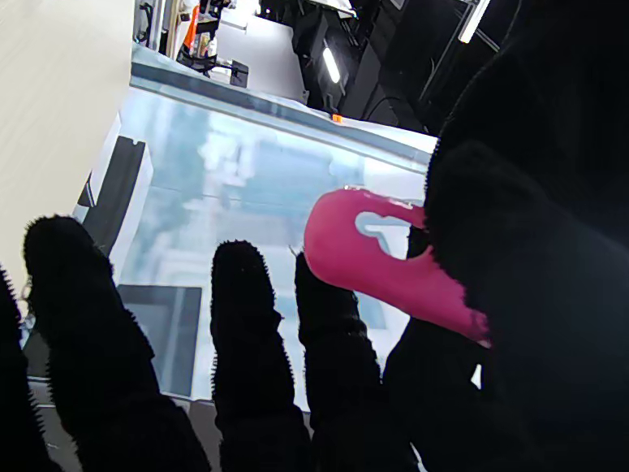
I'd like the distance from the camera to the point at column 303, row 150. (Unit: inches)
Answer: That's 39.9 in.
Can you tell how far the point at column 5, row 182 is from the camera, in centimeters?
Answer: Looks like 35.9 cm.
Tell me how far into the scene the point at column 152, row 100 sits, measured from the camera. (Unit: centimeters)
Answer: Close to 89.7 cm.
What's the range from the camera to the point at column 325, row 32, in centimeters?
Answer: Close to 401.6 cm.
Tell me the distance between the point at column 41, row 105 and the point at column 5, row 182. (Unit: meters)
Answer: About 0.093 m, straight-line.
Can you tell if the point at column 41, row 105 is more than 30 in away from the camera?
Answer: no
